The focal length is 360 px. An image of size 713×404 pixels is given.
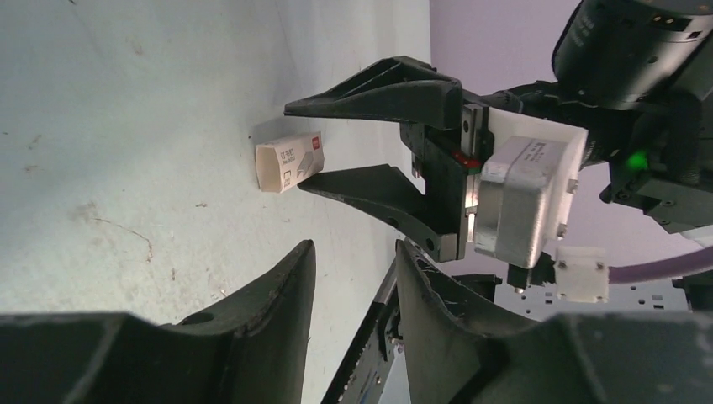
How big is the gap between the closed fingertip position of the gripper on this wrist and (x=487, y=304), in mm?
74

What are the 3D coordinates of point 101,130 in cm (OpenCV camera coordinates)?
(-10.1, -2.8, 14.0)

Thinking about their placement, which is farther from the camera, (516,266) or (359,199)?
(359,199)

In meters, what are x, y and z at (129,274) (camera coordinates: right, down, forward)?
(-0.100, 0.031, 0.156)

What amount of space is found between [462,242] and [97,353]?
192mm

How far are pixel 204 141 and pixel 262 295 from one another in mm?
128

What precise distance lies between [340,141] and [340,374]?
247 millimetres

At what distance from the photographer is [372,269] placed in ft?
1.462

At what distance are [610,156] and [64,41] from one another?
28.6cm

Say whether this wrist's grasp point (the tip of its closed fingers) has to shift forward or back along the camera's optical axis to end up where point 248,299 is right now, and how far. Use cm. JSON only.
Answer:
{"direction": "back", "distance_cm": 6.4}

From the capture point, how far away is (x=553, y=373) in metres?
0.034

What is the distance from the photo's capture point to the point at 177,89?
6.69 inches

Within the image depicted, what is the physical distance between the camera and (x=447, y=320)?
0.067 m

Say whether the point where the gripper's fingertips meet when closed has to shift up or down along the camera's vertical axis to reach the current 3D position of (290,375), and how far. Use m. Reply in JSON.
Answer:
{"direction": "down", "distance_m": 0.026}

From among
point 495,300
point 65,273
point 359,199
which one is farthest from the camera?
point 495,300

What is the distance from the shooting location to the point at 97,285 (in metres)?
0.144

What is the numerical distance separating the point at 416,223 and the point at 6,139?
181 millimetres

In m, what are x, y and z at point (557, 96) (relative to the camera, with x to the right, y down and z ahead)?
(0.119, -0.064, 0.214)

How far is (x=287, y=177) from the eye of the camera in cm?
22.7

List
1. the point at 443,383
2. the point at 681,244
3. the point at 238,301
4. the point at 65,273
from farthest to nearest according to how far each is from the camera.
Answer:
1. the point at 681,244
2. the point at 65,273
3. the point at 238,301
4. the point at 443,383

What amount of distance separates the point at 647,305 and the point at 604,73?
32.6 cm

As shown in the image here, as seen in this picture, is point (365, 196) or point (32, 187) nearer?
point (32, 187)

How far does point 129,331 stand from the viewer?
0.034m

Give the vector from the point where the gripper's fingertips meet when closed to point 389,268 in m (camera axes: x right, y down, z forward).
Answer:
(0.046, 0.076, 0.366)

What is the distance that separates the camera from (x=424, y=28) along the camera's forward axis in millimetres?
578

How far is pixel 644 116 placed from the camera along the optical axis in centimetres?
20.8

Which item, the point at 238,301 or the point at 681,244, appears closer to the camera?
the point at 238,301
